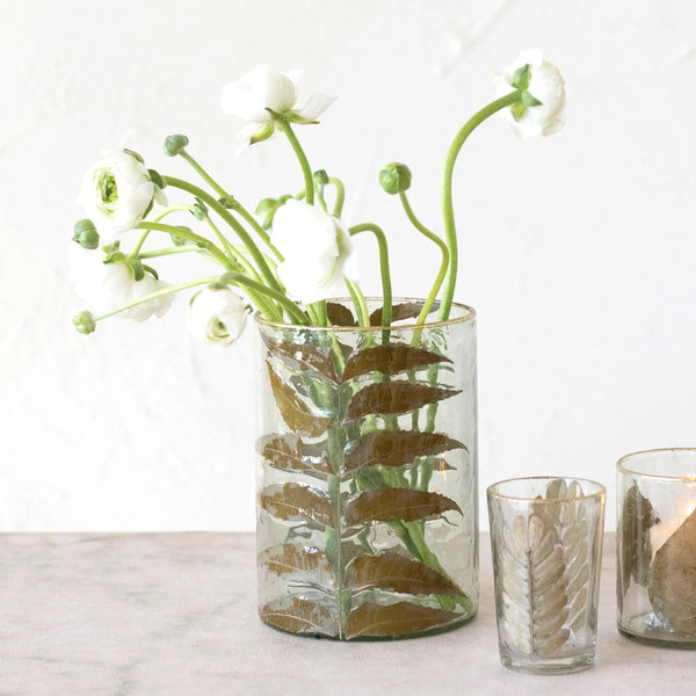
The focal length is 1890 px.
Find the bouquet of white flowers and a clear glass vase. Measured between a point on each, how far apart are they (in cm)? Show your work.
Bouquet of white flowers: at (324, 367), depth ≈ 110.2 cm
Clear glass vase: at (368, 476), depth ≈ 111.4 cm
Difference across the image ≈ 6.9 cm
Depth difference = 111.4 - 110.2 = 1.2 cm
Distance = √(difference across the image² + depth difference²) = √(6.9² + 1.2²) = 7.0 cm
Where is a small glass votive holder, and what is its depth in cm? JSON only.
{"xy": [548, 570], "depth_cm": 105.3}
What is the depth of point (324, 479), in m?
1.12
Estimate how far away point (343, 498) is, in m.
1.11
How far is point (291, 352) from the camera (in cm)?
111.2
